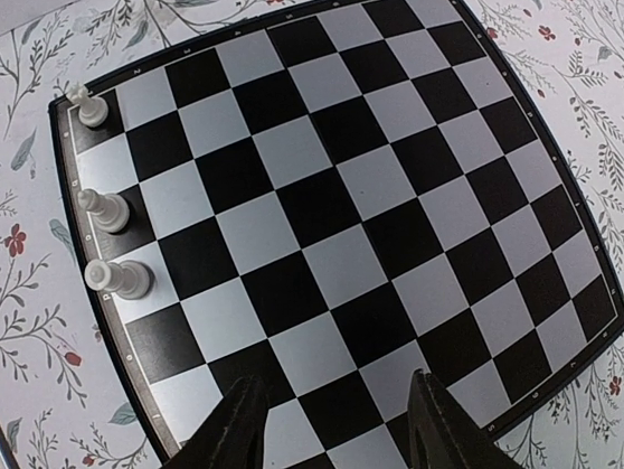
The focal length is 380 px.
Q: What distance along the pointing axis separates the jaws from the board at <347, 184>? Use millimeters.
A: about 111 millimeters
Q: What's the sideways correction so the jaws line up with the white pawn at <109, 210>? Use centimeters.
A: 10.5 centimeters to the left
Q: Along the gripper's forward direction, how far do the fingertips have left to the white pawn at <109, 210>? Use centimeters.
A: about 7.8 centimeters
